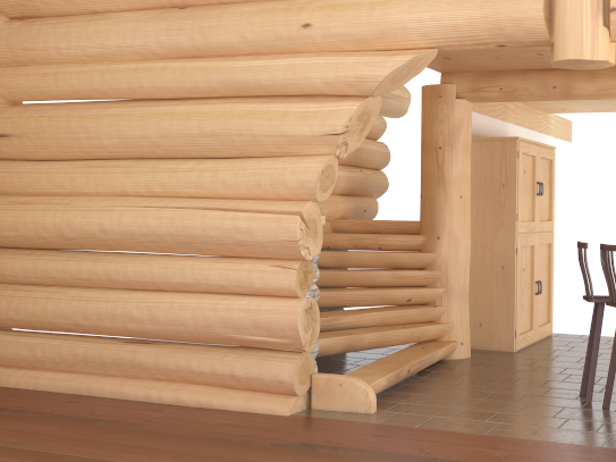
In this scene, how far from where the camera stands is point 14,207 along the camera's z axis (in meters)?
8.87

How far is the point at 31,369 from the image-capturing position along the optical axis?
8919 mm

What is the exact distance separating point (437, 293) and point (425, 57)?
3.78 meters

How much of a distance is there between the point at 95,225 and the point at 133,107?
3.35 ft

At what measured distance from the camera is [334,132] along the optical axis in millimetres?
7609

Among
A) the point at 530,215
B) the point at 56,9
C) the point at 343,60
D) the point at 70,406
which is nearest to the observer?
the point at 343,60

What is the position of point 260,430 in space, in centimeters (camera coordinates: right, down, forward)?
(-33, 140, 717)

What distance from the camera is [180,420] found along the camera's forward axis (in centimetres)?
751

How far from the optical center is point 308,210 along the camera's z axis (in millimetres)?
7752

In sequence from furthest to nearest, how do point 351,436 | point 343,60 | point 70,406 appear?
point 70,406
point 343,60
point 351,436

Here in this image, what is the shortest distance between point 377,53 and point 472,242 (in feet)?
14.4

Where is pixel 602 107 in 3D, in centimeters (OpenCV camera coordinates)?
(410, -172, 1369)

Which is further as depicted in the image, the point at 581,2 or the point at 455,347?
the point at 455,347

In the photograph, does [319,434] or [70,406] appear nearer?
[319,434]

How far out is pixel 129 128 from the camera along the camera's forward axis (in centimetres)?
838

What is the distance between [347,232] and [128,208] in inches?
135

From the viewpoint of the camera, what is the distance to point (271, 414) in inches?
304

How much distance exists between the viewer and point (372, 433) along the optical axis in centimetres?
710

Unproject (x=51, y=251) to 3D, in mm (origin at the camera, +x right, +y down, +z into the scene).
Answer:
(-2194, 171, 8856)

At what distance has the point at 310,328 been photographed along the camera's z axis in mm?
7761

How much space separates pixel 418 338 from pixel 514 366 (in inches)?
41.3

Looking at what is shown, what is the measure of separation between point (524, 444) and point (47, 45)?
5155 mm

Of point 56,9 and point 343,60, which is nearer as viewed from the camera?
point 343,60
